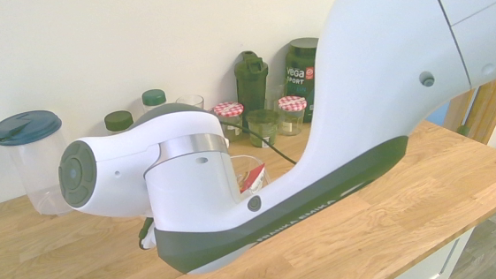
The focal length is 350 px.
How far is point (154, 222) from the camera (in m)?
0.515
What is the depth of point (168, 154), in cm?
34.6
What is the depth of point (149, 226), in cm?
50.6
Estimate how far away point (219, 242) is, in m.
0.317
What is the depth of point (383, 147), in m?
0.242
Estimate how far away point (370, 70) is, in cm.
22.4
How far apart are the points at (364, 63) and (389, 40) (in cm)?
1.9
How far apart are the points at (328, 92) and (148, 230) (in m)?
0.350
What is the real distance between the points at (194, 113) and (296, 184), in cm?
14.2
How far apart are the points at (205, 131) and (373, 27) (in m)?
0.184
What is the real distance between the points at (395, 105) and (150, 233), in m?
0.389
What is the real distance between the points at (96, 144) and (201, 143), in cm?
10.4
